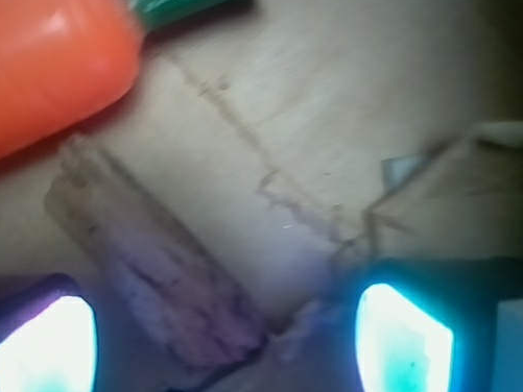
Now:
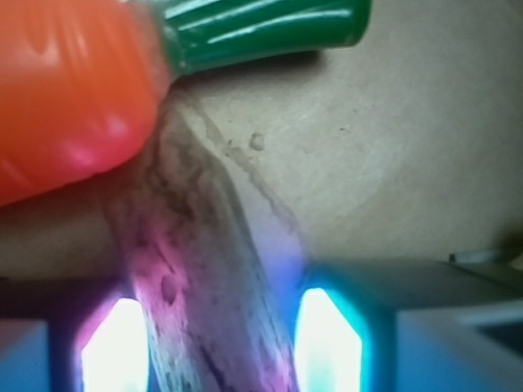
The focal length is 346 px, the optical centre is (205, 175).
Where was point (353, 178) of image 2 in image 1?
[299, 105]
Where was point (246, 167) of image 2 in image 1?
[215, 103]
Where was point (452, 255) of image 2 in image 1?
[385, 160]
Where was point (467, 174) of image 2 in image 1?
[391, 96]
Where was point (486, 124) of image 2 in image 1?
[405, 56]
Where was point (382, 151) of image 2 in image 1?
[320, 83]
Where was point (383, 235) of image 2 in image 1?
[327, 147]
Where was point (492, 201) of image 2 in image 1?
[415, 116]
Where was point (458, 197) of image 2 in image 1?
[385, 114]
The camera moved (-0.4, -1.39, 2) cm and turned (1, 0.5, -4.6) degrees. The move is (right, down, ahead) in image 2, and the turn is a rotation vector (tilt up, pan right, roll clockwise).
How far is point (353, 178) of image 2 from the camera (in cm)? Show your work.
Match in image 1: (299, 105)
Lens distortion: small
Without the rotation = (299, 105) rotated by (-1, -0.5, 4.6) degrees = (301, 119)
Shift in y = 119 − 178 = -59 px
Pixels from centre = 119 − 175 = -56 px
Depth = (focal length × move down − pixels from centre × move ahead) / shift = (346 × (-1.39) − (-56) × 2) / (-59) = (-480.94 − (-112)) / (-59) = -368.94 / (-59) = 6.3 cm
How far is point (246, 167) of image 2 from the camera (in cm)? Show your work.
Match in image 1: (215, 103)
Lens distortion: small
Without the rotation = (215, 103) rotated by (-1, -0.5, 4.6) degrees = (217, 110)
Shift in y = 110 − 167 = -57 px
Pixels from centre = 110 − 175 = -65 px
Depth = (focal length × move down − pixels from centre × move ahead) / shift = (346 × (-1.39) − (-65) × 2) / (-57) = (-480.94 − (-130)) / (-57) = -350.94 / (-57) = 6.2 cm
